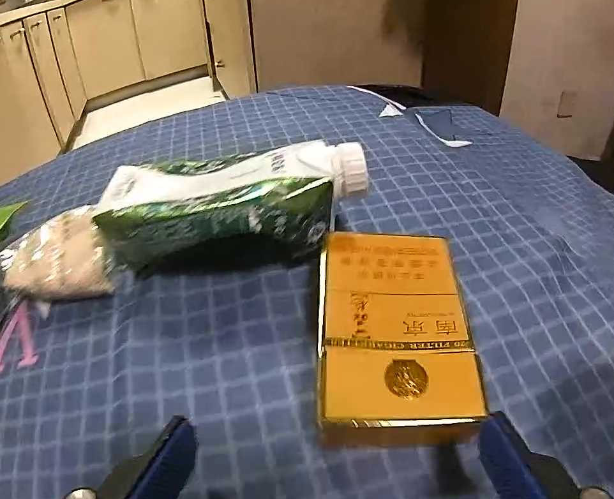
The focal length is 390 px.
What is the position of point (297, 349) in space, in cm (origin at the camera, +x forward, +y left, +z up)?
(15.2, 0.4, -3.9)

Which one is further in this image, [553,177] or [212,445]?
[553,177]

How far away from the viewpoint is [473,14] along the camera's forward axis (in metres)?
0.81

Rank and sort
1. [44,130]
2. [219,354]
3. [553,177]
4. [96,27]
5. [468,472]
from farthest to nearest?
[96,27]
[44,130]
[553,177]
[219,354]
[468,472]

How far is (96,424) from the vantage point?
0.423 feet

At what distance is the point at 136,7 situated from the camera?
181.6cm

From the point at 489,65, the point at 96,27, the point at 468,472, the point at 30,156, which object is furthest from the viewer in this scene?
the point at 96,27

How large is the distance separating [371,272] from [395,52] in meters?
1.08

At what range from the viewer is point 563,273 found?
0.18m

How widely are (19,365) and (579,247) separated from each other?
372mm

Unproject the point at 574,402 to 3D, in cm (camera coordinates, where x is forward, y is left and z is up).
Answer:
(12.2, -10.8, -5.8)

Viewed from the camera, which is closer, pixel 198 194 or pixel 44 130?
pixel 198 194

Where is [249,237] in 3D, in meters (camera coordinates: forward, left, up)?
(0.188, 0.027, 0.006)

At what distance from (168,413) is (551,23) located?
44.88 inches

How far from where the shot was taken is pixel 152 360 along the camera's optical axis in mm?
151

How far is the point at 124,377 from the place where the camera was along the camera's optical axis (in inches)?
5.71

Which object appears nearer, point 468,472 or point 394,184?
point 468,472

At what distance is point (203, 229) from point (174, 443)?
92 mm

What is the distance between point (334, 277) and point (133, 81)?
8.214ft

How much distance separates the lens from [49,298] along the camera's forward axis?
17.6 centimetres

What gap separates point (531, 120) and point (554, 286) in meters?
1.03

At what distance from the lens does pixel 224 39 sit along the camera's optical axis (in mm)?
1231

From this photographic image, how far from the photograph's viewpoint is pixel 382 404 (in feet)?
0.36
